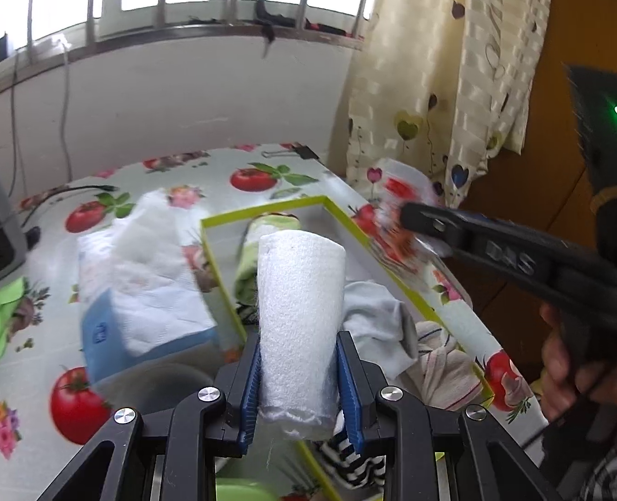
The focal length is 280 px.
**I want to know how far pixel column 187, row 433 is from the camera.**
5.6 cm

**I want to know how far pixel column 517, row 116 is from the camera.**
60.5 cm

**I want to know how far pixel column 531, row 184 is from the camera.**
65.1 cm

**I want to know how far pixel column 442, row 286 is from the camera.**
28.9 cm

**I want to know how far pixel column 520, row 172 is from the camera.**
67.4 cm

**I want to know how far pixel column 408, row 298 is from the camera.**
24.8 cm

